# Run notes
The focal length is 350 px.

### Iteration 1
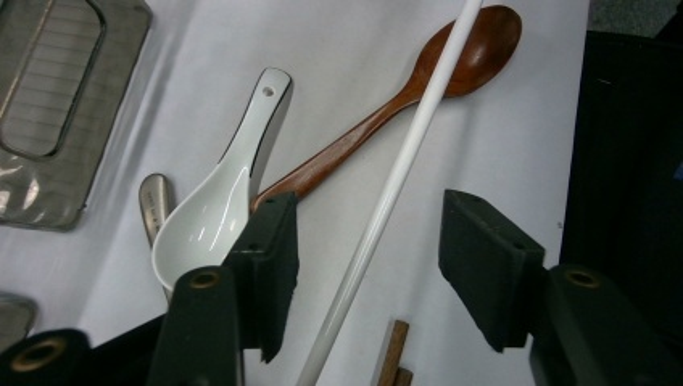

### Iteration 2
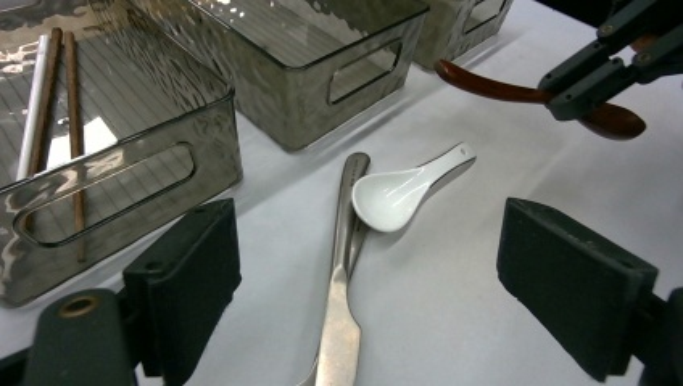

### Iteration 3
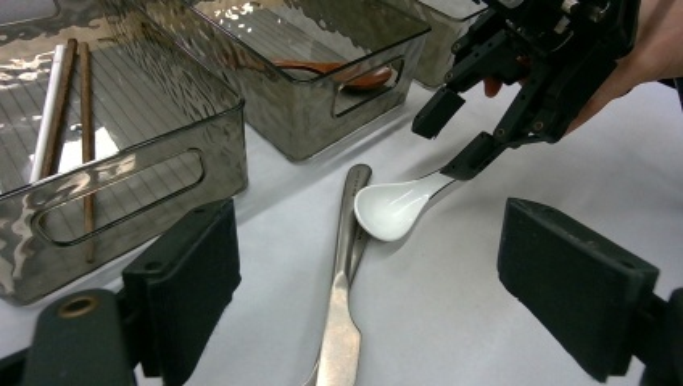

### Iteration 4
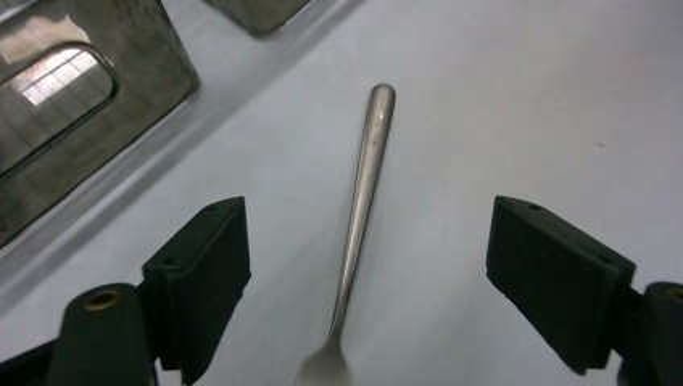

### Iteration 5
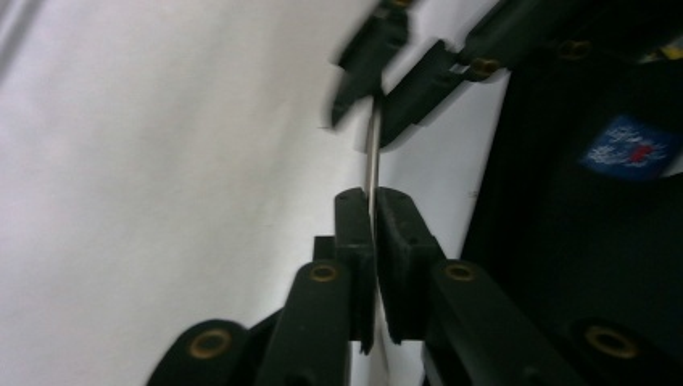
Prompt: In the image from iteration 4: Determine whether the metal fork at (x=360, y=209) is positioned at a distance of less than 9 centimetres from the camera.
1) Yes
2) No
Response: 2)

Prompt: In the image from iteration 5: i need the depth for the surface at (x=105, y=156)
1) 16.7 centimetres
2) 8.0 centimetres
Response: 1)

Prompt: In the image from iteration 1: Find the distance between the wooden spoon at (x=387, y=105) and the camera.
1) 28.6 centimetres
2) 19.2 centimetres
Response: 2)

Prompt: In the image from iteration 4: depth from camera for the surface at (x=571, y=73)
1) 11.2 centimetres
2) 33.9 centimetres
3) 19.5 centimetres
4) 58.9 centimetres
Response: 3)

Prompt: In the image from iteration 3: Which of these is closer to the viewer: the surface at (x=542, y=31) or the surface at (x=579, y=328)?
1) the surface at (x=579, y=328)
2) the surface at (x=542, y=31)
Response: 1)

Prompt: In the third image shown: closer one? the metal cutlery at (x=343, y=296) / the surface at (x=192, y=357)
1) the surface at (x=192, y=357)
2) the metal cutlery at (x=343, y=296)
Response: 1)

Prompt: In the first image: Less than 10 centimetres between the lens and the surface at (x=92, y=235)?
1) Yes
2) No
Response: 2)

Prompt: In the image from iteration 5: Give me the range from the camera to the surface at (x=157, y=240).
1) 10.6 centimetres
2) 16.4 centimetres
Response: 2)

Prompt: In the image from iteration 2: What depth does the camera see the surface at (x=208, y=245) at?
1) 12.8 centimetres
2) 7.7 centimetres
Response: 2)

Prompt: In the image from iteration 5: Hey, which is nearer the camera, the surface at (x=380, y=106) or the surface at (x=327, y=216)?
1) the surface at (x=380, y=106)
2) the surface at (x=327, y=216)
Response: 1)

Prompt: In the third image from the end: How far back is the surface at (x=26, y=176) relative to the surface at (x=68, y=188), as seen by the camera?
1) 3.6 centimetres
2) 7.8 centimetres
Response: 2)

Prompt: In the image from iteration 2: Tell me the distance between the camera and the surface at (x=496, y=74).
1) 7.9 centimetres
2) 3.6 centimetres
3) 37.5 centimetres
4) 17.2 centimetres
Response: 3)

